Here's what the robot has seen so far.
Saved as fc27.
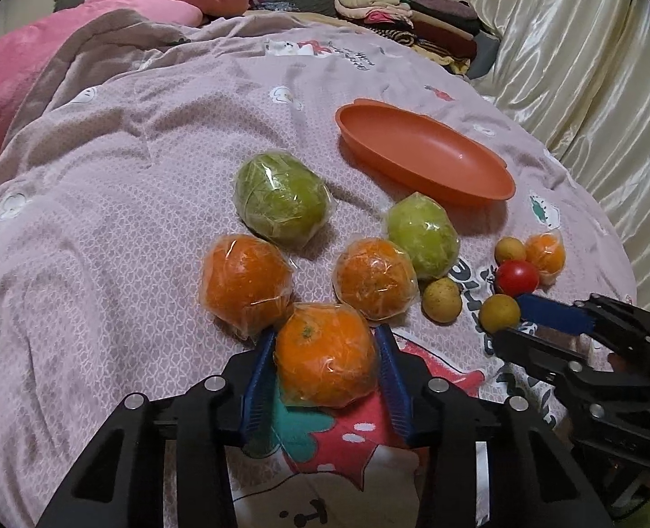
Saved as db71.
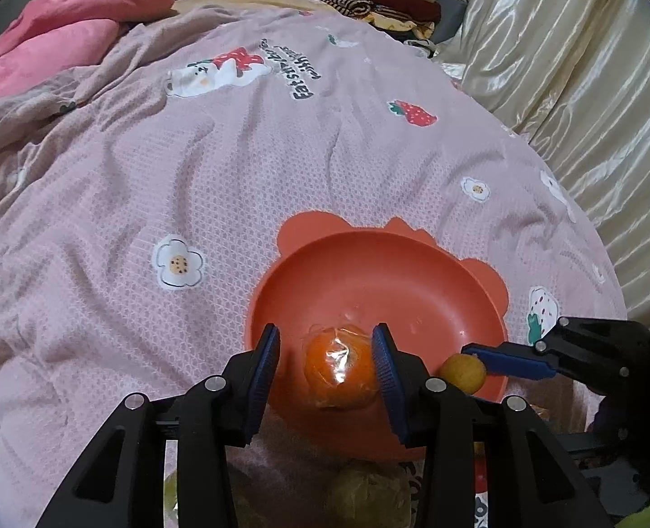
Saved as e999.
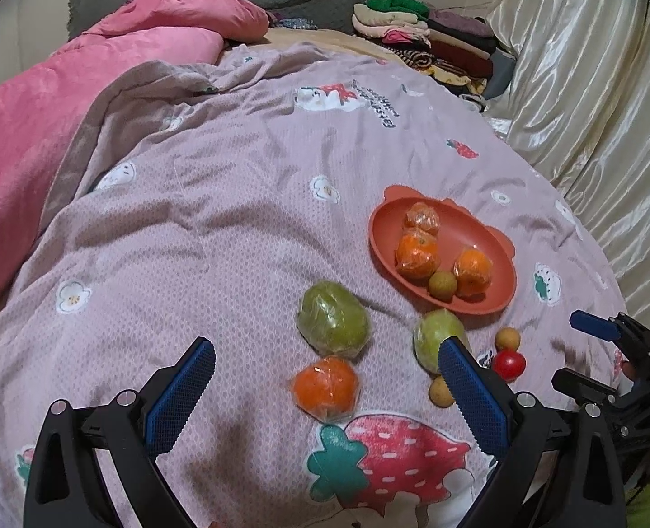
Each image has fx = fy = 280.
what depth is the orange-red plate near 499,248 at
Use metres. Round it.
0.25 metres
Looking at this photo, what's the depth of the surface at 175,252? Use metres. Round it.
0.21 metres
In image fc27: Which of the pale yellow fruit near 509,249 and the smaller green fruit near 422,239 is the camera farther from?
the pale yellow fruit
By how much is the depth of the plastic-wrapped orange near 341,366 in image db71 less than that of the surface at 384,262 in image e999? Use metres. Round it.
0.10 metres
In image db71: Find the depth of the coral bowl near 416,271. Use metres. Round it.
0.18 metres
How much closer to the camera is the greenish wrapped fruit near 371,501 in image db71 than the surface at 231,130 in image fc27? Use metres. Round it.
0.08 metres
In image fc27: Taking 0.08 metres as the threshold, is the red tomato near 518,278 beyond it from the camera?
yes
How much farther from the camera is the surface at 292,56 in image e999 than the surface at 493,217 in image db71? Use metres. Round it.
0.27 metres
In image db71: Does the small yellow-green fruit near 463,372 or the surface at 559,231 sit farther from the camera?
the surface at 559,231
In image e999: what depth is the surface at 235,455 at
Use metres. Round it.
0.13 metres
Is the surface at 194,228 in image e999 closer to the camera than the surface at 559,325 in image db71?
no
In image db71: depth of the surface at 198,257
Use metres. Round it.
0.16 metres
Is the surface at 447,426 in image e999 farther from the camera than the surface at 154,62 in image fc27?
no
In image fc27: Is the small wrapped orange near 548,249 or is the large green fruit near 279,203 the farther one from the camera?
the small wrapped orange
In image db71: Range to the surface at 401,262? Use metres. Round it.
0.18 metres
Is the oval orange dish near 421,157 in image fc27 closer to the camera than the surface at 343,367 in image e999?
no
